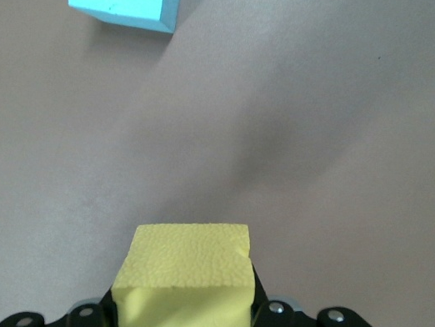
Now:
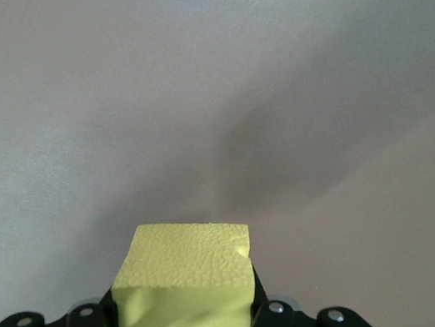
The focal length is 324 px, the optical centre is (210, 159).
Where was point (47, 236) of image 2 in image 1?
hidden
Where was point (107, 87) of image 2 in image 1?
[125, 199]
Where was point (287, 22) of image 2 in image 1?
[262, 128]
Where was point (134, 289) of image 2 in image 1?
moved
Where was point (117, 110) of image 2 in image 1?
[136, 215]
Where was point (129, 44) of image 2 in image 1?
[138, 164]
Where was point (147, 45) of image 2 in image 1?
[152, 163]
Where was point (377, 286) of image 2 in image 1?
out of view
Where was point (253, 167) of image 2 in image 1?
[255, 245]
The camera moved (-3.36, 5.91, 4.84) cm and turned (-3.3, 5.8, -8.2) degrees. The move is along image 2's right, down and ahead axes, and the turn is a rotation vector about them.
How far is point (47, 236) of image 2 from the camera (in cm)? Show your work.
Same point in image 1: hidden, so can't triangulate
Depth by eye ≈ 27.1 cm
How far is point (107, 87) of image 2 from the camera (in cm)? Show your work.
Same point in image 1: (125, 199)
Lens distortion: small
Without the rotation = (125, 199) rotated by (3.3, -5.8, 8.2) degrees = (86, 166)
Shift in y = 166 − 87 = 79 px
Pixels from centre = 166 − 159 = 7 px
Depth = (focal length × move down − pixels from centre × move ahead) ÷ shift = (324 × 5.91 − 7 × 4.84) ÷ 79 = (1914.84 − 33.88) ÷ 79 = 1880.96 ÷ 79 = 23.8 cm
